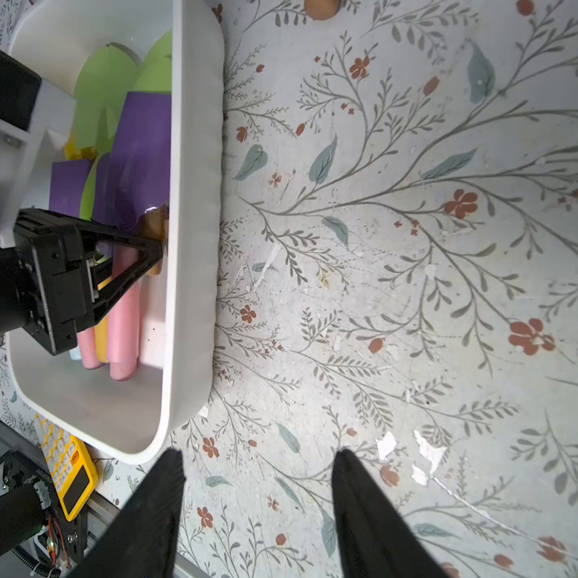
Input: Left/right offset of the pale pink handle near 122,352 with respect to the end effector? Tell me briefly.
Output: 13.3 cm left, approximately.
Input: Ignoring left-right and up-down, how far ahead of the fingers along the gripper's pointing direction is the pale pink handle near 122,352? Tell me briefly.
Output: 18.5 cm ahead.
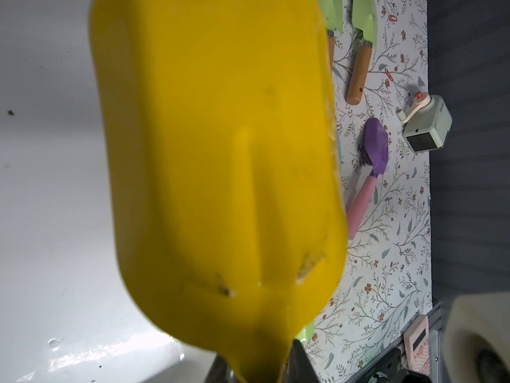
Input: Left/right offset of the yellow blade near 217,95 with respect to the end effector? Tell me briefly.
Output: 0.9 cm left, approximately.
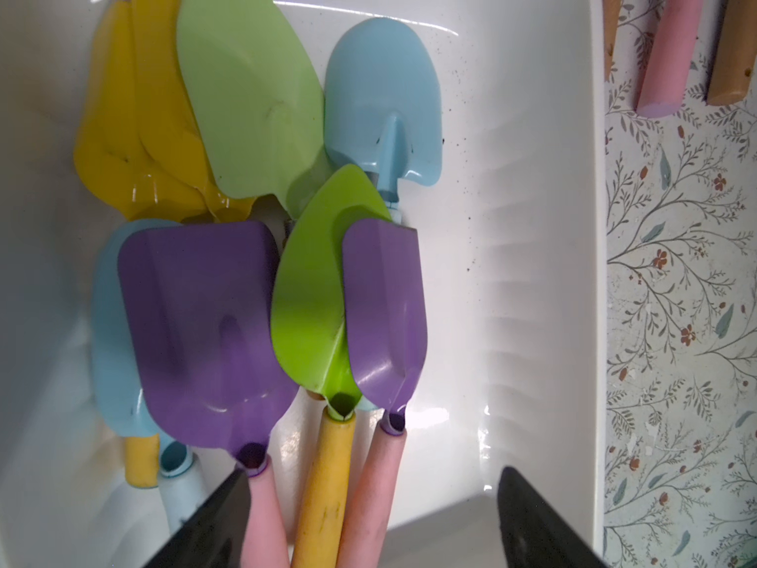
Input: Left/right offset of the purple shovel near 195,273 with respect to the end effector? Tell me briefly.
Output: 7.0 cm left, approximately.
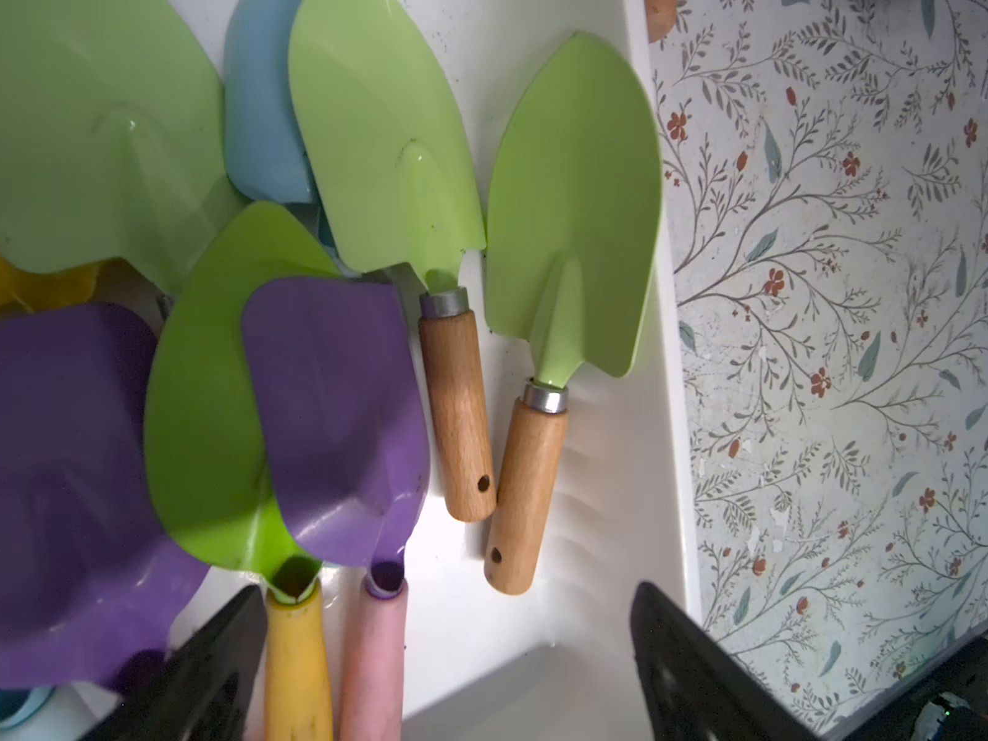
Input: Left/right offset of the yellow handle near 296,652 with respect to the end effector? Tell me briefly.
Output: 4.7 cm left, approximately.
